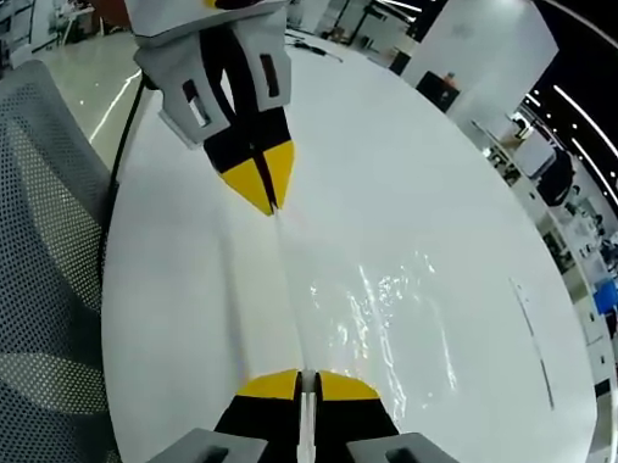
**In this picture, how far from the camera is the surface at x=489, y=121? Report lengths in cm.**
197.6 cm, roughly.

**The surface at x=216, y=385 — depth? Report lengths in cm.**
I'd say 13.9 cm.

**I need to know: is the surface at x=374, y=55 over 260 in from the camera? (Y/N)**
N

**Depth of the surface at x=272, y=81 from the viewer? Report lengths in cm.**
About 12.2 cm.

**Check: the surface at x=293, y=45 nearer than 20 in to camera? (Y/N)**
N

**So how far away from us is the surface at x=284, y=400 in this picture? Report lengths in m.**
Maybe 0.074 m.

